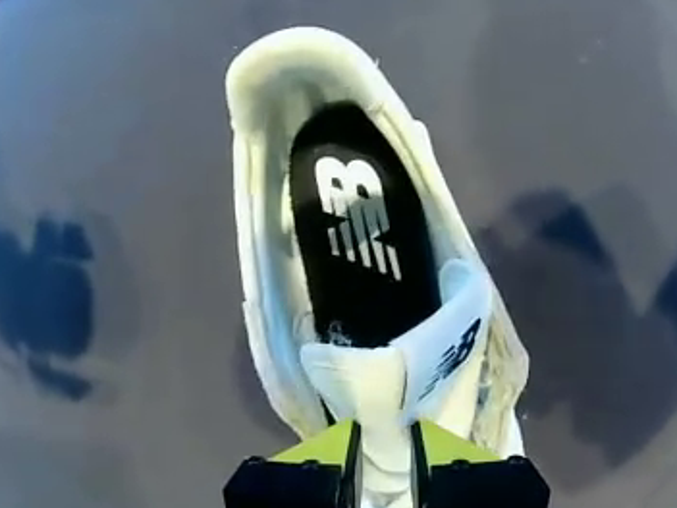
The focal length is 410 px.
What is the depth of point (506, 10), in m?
0.217
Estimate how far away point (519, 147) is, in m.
0.216
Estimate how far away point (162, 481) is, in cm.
22.2
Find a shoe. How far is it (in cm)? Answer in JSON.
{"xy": [384, 259], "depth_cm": 17.5}
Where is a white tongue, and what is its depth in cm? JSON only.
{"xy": [402, 391], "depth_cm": 10.7}
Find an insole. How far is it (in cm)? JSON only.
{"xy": [359, 221], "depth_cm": 17.7}
